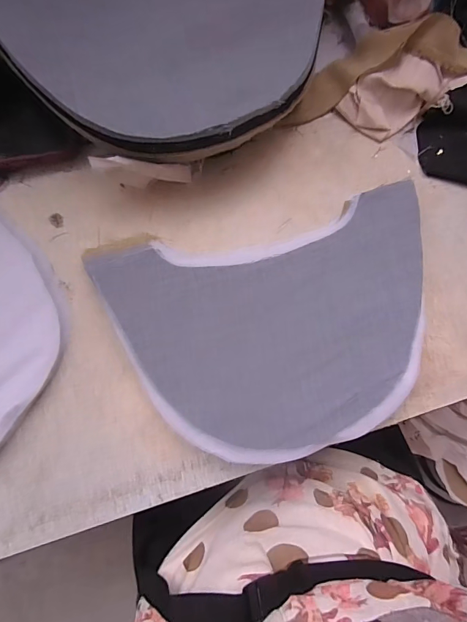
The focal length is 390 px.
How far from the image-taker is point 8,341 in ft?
1.15

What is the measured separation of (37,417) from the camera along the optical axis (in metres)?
0.36

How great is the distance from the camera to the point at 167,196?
385 mm

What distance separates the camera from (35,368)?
35.0 cm

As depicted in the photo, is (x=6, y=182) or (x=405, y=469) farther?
(x=405, y=469)

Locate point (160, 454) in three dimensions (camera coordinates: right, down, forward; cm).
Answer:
(-6.3, 12.8, 35.3)

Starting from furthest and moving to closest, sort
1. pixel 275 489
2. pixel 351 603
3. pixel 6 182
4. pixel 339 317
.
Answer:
1. pixel 275 489
2. pixel 6 182
3. pixel 339 317
4. pixel 351 603

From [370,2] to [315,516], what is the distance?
515 mm

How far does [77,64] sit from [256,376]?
280 mm

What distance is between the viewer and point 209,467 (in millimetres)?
353

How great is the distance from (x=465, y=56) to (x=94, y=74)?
0.37 meters

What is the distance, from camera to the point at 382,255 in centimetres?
35.1

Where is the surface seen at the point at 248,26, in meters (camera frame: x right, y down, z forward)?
(0.014, -0.235, 0.326)

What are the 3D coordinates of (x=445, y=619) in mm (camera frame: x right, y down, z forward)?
(123, 178, 209)

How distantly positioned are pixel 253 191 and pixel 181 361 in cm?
18.2

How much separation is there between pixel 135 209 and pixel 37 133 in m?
0.10

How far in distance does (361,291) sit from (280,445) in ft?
0.50

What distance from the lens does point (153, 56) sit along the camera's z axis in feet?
1.06

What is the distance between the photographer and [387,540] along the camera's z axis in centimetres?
35.2

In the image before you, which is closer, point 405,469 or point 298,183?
point 298,183

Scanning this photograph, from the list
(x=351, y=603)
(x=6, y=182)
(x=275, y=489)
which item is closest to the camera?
(x=351, y=603)

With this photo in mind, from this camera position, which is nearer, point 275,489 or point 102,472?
point 102,472

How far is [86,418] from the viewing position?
1.171 feet
